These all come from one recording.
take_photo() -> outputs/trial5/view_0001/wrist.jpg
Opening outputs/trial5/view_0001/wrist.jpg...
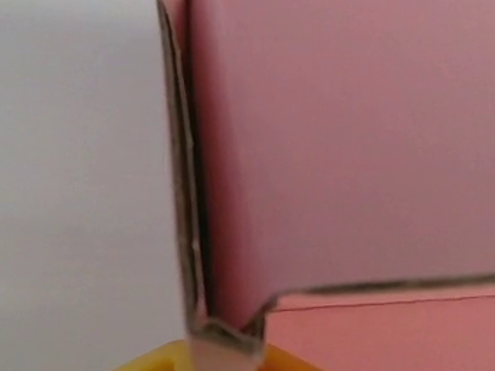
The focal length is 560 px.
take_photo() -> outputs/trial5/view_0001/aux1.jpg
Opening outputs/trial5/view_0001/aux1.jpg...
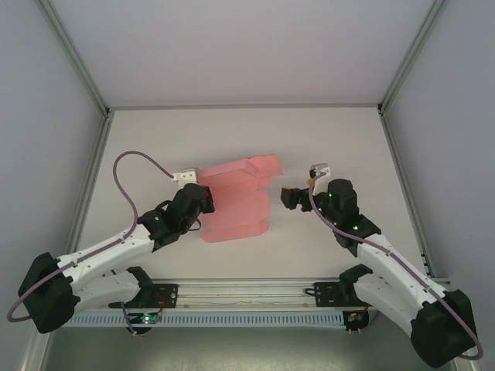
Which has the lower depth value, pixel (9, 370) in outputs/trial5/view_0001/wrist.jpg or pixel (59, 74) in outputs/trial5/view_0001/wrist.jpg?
pixel (9, 370) in outputs/trial5/view_0001/wrist.jpg

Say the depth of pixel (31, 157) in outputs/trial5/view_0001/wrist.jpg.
25.3 centimeters

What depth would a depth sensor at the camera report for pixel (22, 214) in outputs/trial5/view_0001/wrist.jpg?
24.1 centimeters

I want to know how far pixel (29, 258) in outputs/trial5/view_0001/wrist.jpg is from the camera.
23.4 centimeters

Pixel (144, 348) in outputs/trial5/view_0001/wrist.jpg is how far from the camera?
23.9 centimeters

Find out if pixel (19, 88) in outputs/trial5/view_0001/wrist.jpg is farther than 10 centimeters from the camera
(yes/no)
yes

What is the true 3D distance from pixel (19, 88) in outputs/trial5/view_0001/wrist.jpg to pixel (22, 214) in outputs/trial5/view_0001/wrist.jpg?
6.6 centimeters

